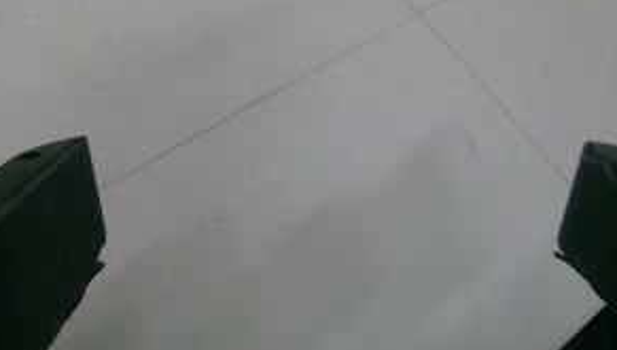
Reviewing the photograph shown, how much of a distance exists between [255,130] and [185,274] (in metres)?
0.045

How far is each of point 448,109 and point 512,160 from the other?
25 millimetres

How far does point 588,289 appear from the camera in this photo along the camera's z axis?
0.128m

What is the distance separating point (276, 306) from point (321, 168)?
41 mm

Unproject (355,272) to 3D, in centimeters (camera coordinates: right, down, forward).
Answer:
(1.2, 2.6, 12.1)

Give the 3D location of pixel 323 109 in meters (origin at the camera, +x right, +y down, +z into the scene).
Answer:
(0.004, -0.020, 0.139)

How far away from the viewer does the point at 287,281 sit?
0.383 ft

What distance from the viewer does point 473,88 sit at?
5.95 inches

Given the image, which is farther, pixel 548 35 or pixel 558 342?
pixel 548 35

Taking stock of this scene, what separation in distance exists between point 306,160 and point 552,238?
75mm

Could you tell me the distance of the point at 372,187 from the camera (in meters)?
0.131

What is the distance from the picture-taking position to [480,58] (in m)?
0.157

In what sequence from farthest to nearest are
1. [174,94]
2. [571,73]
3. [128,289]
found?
[571,73] → [174,94] → [128,289]

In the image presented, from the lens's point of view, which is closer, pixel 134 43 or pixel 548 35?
pixel 134 43

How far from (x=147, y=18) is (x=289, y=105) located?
0.052m

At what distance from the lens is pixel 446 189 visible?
135 mm

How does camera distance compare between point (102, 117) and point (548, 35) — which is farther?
point (548, 35)

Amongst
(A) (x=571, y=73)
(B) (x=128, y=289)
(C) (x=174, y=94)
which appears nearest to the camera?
(B) (x=128, y=289)

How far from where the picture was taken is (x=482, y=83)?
15.2 cm

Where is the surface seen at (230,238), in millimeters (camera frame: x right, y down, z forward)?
(-21, 17, 119)

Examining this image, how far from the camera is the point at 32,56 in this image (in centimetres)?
13.2

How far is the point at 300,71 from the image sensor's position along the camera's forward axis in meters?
0.144
